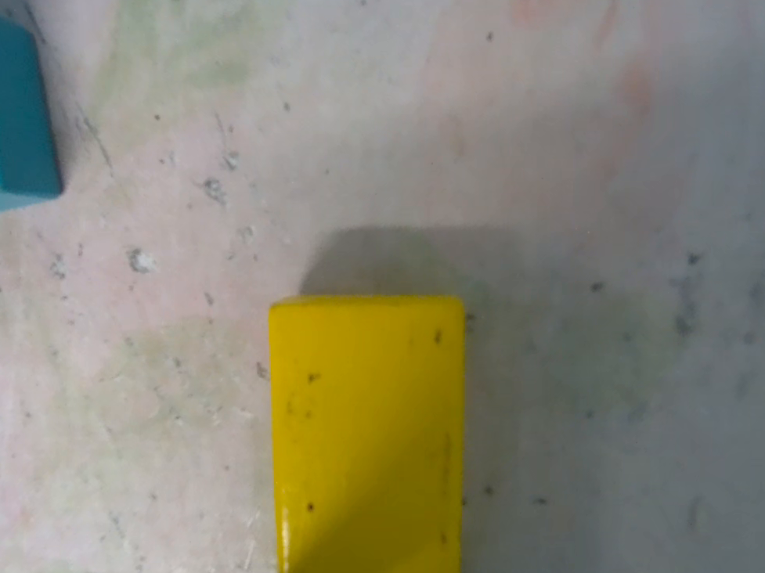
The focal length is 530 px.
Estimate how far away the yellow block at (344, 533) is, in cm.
8.2
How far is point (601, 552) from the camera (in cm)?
9.3
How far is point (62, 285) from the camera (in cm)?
10.7
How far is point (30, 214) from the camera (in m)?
0.106
